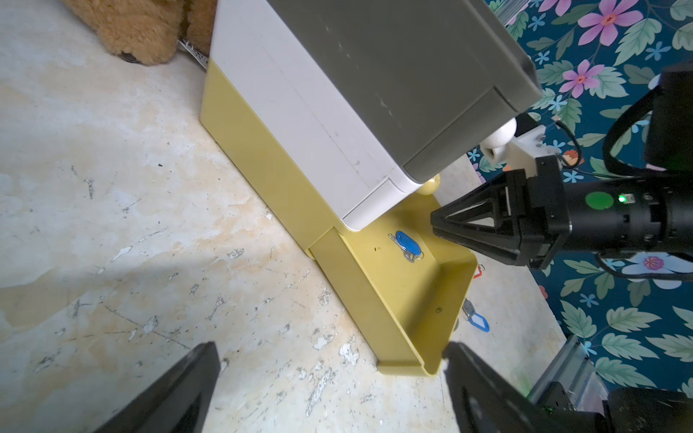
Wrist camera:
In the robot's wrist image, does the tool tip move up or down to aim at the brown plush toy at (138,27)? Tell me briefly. Up, in the camera frame.
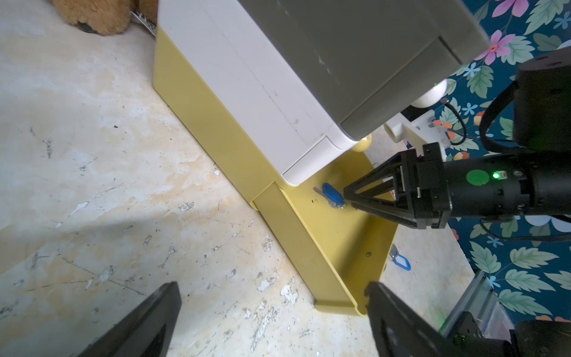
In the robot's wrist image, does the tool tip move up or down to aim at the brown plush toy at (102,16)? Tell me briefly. Up, in the camera frame.
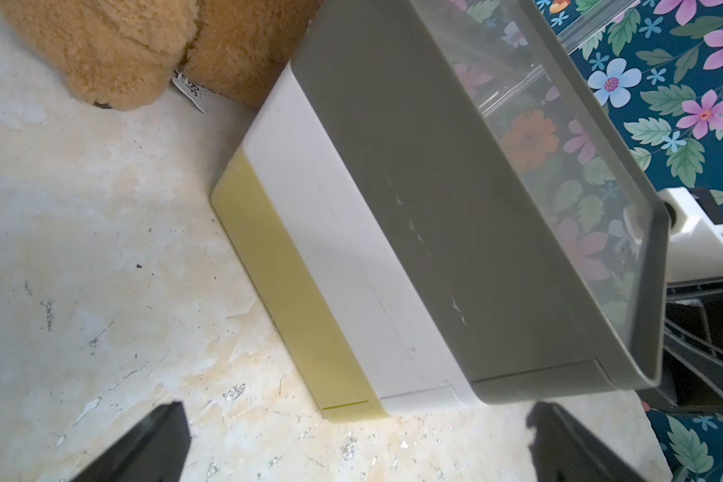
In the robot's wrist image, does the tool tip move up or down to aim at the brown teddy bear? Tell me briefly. Up, in the camera frame.
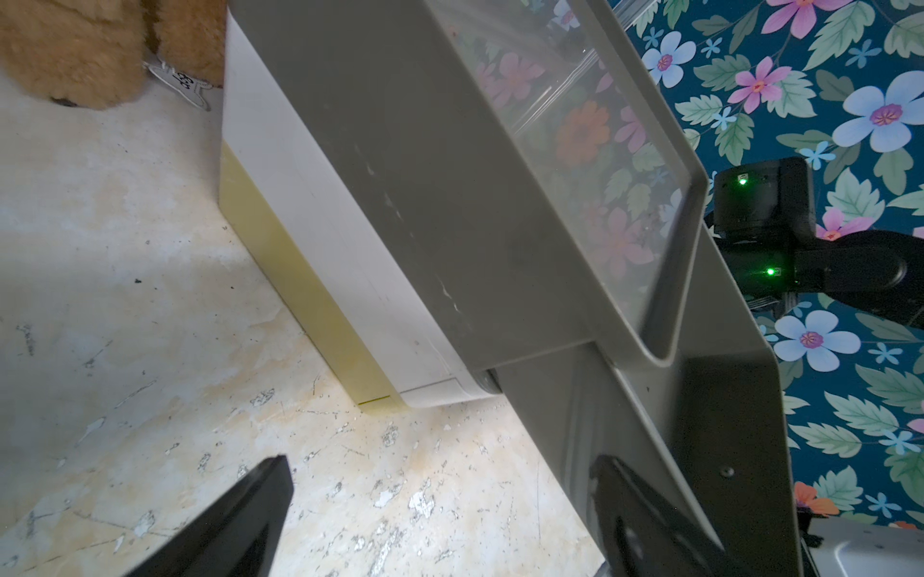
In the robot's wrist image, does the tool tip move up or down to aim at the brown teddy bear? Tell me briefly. Up, in the camera frame.
